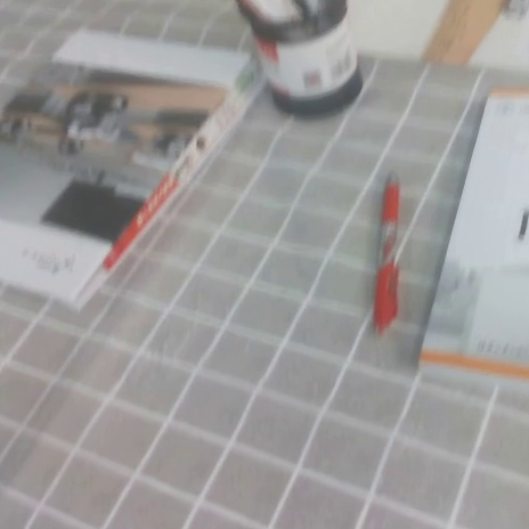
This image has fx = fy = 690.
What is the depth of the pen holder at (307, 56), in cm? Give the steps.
Actual size ≈ 7.8 cm
Opposite edges: (259, 61), (352, 42)
Size in the image = √((352 - 259)² + (61 - 42)²) = 95 px
Depth = focal length × actual size / size in the image = 690 × 7.8 / 95 = 56.7 cm
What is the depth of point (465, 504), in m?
0.39
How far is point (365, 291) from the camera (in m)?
0.48
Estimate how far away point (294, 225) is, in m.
0.53
